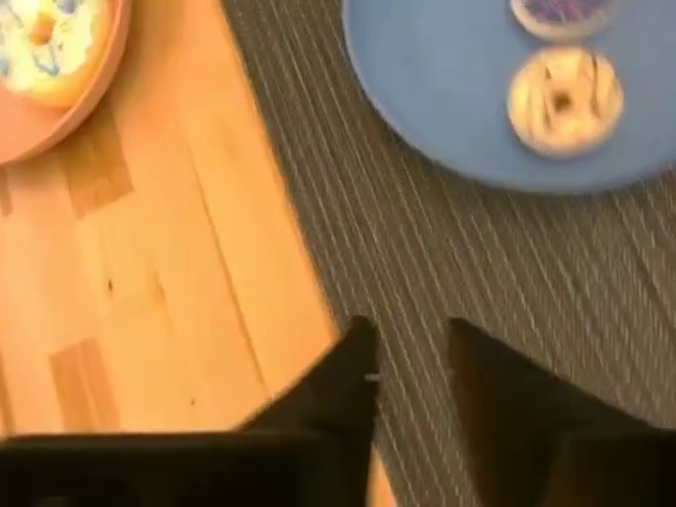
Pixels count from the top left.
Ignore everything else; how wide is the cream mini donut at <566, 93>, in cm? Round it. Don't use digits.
Five centimetres
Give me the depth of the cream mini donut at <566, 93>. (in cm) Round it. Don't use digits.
Twenty centimetres
